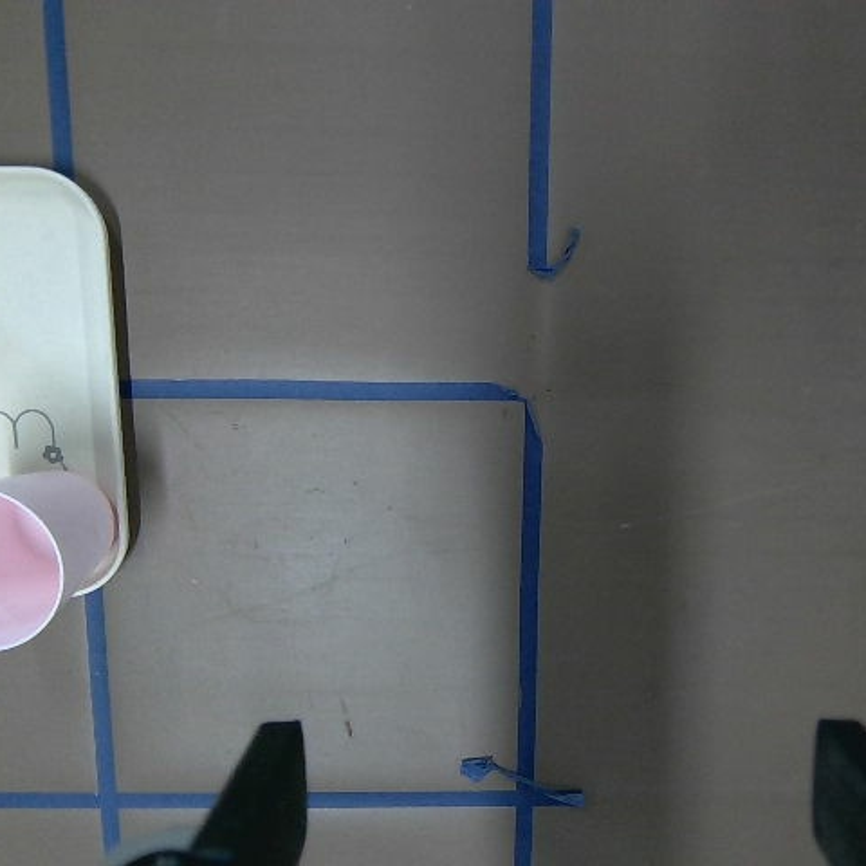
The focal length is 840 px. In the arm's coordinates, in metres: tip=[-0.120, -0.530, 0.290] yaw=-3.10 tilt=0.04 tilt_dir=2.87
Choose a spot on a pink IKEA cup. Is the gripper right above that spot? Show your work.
Pink IKEA cup: pixel (11, 545)
Spot straight below the gripper: (507, 473)
Gap right in the image ≈ -0.264 m
Gap up in the image ≈ -0.029 m
Image right, in the arm's axes = (cos(yaw), sin(yaw)) = (cos(-3.10), sin(-3.10)) = (-0.999, -0.042)
Image up, in the arm's axes = (-sin(yaw), cos(yaw)) = (0.042, -0.999)
Move = gap right * image right + gap up * image up = -0.264 * (-0.999, -0.042) + (-0.029) * (0.042, -0.999) = (0.263, 0.040) m
New position = tip + move = (-0.120, -0.530) + (0.263, 0.040) = (0.143, -0.490) m
Length of the move = sqrt(0.263^2 + 0.040^2) = 0.266 m
Lined up (within 0.02 m)? 0.266 >= 0.02, so no
